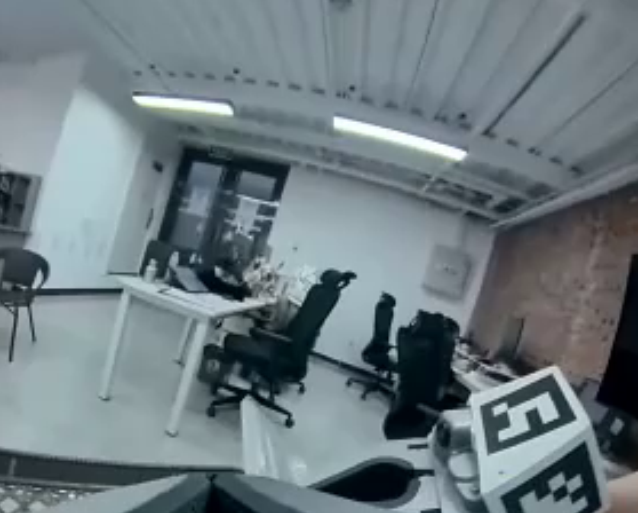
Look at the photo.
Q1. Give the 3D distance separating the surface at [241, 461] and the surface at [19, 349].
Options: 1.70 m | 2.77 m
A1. 1.70 m

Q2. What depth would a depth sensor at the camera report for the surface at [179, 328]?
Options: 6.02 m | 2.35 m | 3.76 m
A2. 3.76 m

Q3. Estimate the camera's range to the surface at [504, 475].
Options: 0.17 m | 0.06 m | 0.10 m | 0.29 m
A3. 0.17 m

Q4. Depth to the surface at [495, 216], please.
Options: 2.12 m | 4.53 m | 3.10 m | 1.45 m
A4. 4.53 m

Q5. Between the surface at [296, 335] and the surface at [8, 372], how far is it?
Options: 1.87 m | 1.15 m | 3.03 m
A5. 1.87 m

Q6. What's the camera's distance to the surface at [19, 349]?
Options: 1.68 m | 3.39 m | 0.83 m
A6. 1.68 m

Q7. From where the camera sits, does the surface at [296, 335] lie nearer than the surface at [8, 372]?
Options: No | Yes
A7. No

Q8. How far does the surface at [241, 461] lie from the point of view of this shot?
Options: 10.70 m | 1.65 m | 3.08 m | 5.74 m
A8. 1.65 m

